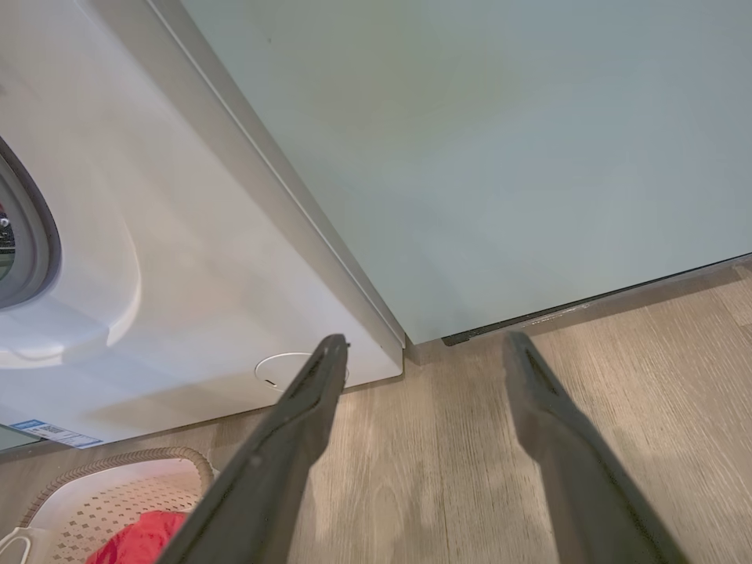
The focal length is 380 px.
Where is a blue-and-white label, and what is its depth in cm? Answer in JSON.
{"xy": [49, 430], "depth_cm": 56.3}
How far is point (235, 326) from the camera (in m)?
0.386
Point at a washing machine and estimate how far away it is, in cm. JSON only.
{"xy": [179, 258], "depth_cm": 30.7}
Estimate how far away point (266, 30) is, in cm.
19.7
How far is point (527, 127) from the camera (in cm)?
25.6
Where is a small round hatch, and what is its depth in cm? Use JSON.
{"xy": [281, 369], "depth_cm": 46.4}
